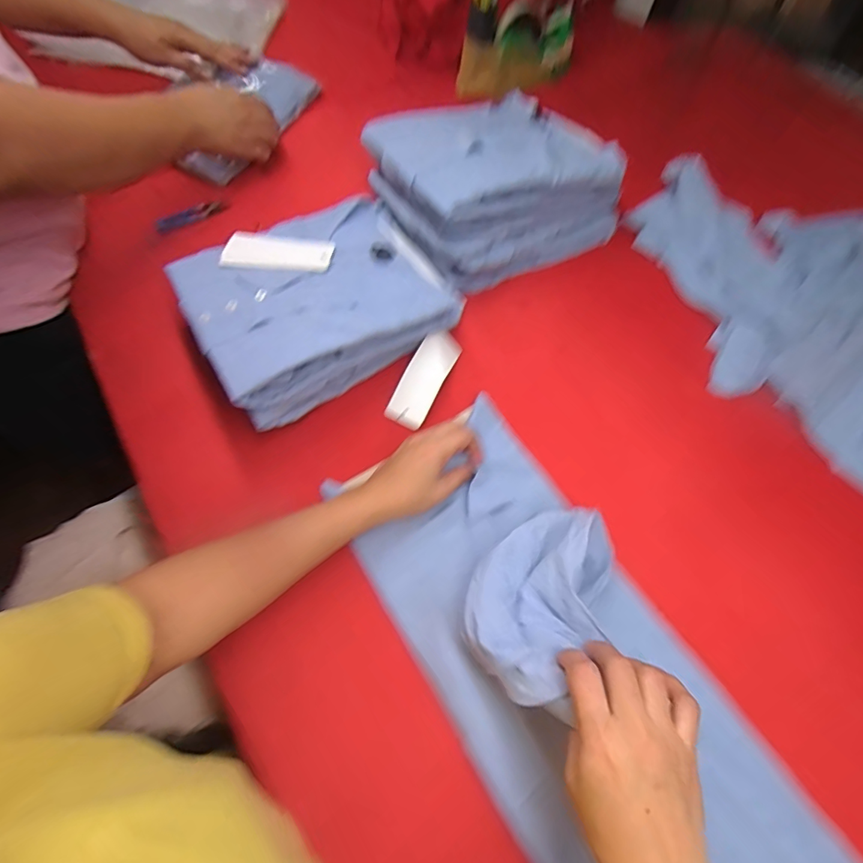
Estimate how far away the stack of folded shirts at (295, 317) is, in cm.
52.4
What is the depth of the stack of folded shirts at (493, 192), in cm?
58.6
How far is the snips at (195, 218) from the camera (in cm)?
63.2
